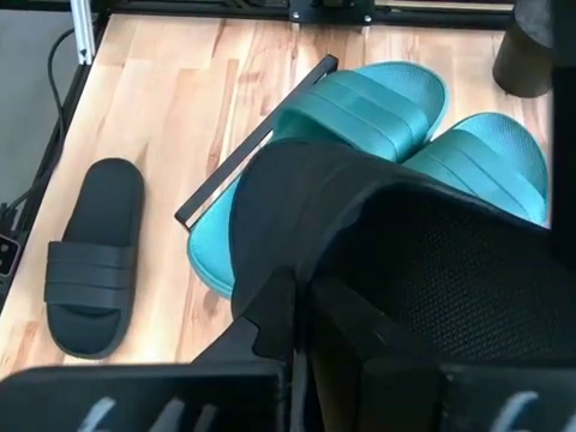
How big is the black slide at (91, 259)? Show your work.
Physical size ≈ 23.6 cm
Endpoints: (82, 356), (102, 159)
Size in the image = √((102 − 82)² + (356 − 159)²) = 198 px
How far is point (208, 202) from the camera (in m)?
0.302
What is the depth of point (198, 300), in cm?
45.6
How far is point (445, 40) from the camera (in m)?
0.587
